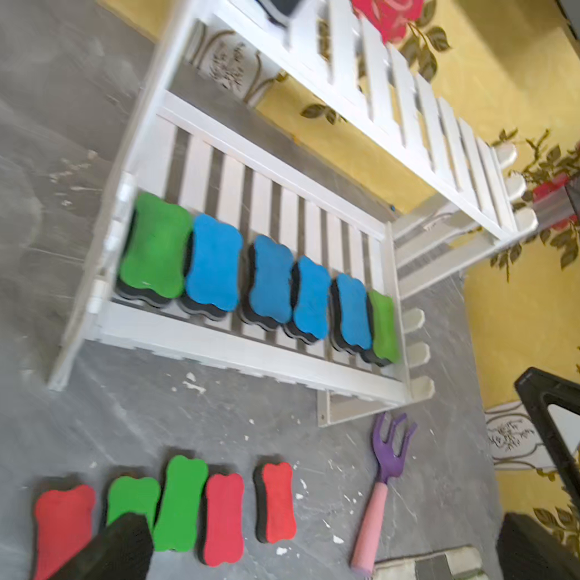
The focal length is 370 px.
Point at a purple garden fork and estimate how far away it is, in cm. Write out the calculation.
Position in the image: (392, 462)
Opposite edges: (351, 567), (398, 417)
Size in pixels = √((398 - 351)² + (567 - 417)²) = 157 px
Actual size ≈ 20.5 cm
Distance = focal length × actual size / size in pixels = 370 × 20.5 / 157 = 48.3 cm
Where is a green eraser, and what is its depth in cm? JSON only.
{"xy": [188, 471], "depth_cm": 34.1}
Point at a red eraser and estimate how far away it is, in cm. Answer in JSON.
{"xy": [225, 488], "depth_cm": 35.5}
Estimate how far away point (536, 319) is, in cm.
80.0
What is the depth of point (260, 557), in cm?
37.5
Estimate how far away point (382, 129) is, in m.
0.235
